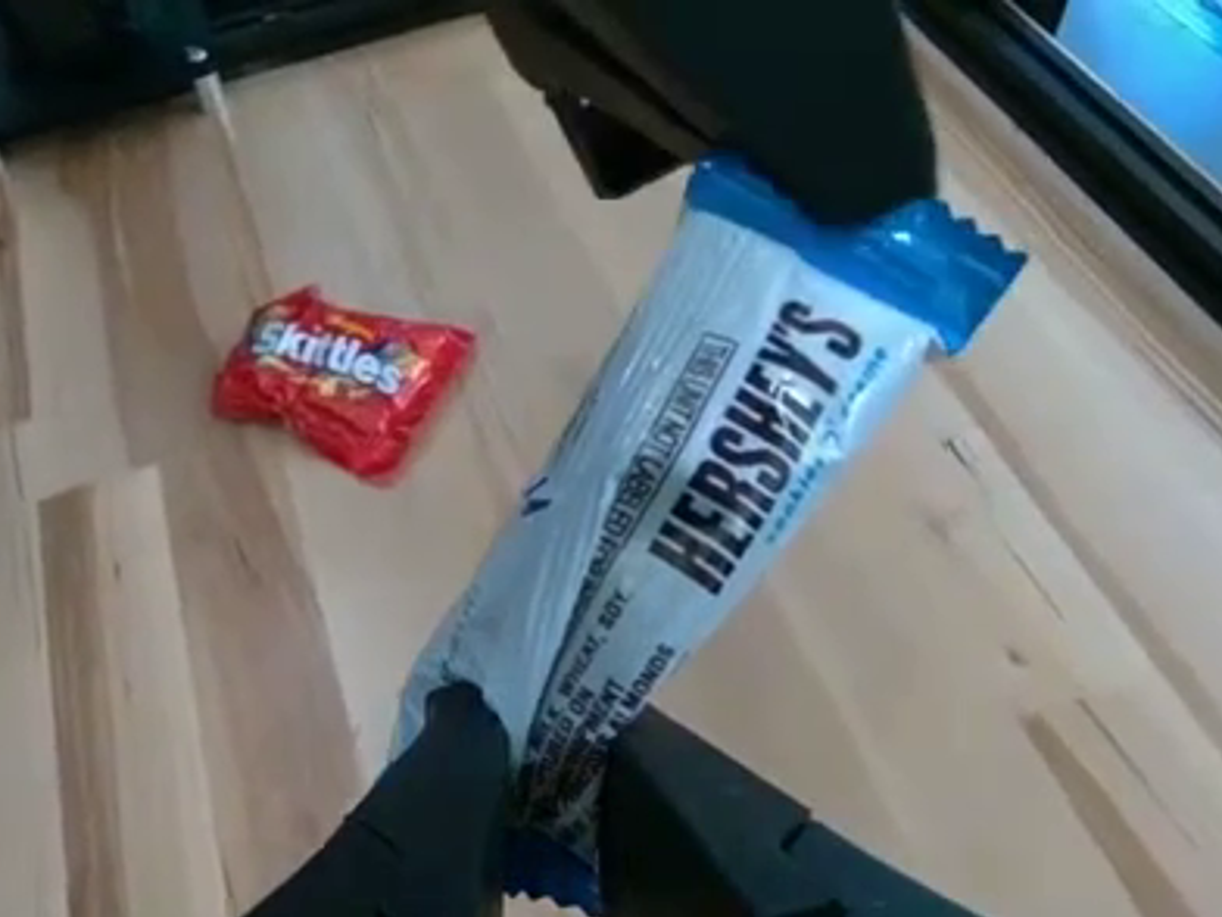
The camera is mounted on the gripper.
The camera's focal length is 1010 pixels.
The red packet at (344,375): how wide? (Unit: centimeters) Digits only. 5.4
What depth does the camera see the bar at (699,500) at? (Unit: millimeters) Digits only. 97
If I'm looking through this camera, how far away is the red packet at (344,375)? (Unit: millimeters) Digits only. 354
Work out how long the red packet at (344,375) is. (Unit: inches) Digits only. 3.0
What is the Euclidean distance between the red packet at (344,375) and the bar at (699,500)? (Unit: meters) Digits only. 0.271
